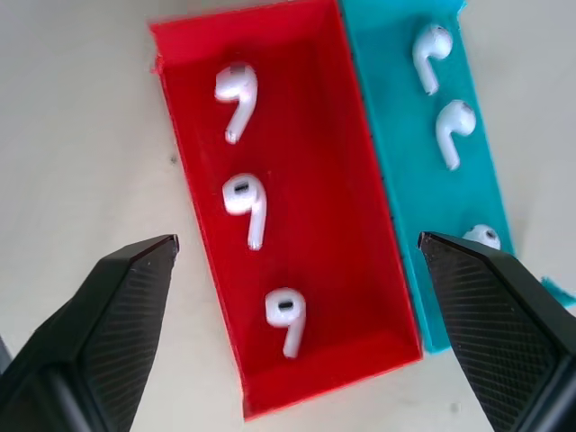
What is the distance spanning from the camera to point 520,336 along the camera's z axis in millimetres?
63

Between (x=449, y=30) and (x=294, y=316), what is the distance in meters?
0.20

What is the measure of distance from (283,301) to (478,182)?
14.0 cm

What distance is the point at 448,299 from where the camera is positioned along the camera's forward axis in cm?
8.9

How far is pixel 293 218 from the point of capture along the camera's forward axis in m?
0.20

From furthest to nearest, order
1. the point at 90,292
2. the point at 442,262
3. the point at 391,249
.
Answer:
1. the point at 391,249
2. the point at 442,262
3. the point at 90,292

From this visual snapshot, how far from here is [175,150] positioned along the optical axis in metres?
0.19

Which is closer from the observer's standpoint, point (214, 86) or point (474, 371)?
point (474, 371)

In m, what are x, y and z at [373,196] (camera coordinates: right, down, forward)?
(0.047, -0.010, 0.183)

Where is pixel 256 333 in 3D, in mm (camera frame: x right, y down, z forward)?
(-15, 65, 195)

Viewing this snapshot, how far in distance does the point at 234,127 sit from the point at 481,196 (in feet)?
0.51

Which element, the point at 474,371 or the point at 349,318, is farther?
the point at 349,318

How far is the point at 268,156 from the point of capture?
0.20m

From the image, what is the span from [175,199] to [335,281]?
0.10m

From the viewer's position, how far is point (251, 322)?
0.20 m

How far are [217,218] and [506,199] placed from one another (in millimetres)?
181

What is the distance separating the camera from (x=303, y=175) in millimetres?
204

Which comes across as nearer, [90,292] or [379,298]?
[90,292]

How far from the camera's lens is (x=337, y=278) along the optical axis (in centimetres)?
20.4

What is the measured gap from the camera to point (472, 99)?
0.714 ft

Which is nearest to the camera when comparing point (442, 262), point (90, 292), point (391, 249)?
point (90, 292)

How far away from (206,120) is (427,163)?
0.13m

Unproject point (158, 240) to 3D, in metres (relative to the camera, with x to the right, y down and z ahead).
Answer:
(-0.034, 0.007, 0.095)
